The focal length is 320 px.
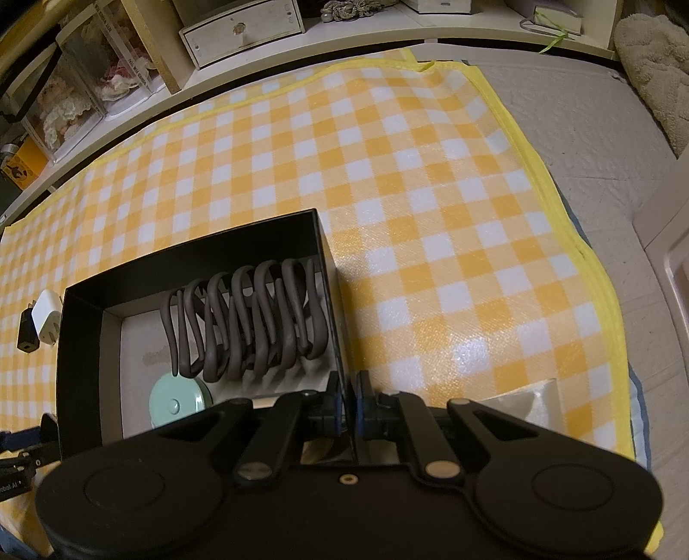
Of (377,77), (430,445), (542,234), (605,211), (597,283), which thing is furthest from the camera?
(377,77)

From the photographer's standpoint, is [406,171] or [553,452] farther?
[406,171]

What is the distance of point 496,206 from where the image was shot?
0.205 meters

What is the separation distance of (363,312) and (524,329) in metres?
0.098

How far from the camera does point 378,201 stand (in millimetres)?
223

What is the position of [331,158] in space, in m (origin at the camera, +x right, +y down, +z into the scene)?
(-0.015, -0.114, 0.241)

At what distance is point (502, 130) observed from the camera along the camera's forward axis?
0.210m

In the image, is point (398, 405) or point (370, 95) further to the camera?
point (370, 95)

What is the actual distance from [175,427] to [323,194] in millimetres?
201

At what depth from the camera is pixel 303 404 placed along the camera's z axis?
9.3cm

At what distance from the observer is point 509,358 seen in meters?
0.164

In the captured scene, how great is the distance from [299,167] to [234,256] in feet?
0.371

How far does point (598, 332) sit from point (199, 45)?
55.5 cm

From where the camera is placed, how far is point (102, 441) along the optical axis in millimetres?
166

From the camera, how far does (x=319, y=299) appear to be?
165mm

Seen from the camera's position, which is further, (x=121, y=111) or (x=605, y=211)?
(x=121, y=111)

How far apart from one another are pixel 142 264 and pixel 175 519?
0.516 ft

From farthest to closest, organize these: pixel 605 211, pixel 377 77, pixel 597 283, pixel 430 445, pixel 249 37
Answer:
pixel 249 37 > pixel 377 77 > pixel 605 211 > pixel 597 283 > pixel 430 445

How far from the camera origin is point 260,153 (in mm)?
254

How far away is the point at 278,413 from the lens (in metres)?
0.083

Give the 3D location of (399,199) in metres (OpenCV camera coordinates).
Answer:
(0.035, -0.072, 0.220)

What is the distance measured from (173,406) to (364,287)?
0.150 m

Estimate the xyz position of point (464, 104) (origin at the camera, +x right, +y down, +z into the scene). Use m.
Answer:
(0.099, -0.170, 0.230)
